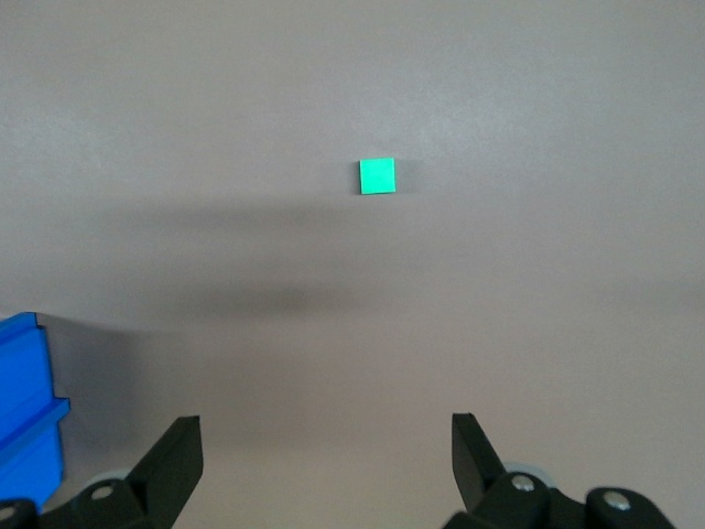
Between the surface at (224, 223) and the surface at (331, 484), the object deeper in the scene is the surface at (331, 484).
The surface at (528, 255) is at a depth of 487 mm.
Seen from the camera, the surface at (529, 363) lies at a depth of 518 mm.
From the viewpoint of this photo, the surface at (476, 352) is 517 mm away.
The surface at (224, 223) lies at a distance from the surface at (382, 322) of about 219 mm.
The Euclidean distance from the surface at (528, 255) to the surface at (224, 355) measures 384 mm.
